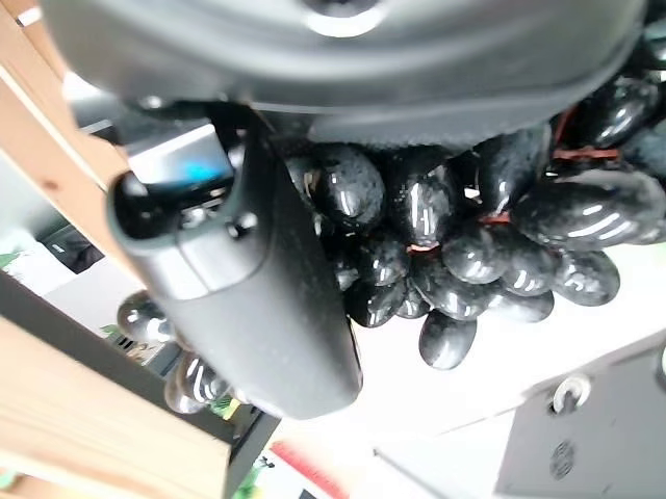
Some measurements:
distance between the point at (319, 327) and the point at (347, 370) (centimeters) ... 2.9
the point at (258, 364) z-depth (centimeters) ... 7.7
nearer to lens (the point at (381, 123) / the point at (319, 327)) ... point at (381, 123)
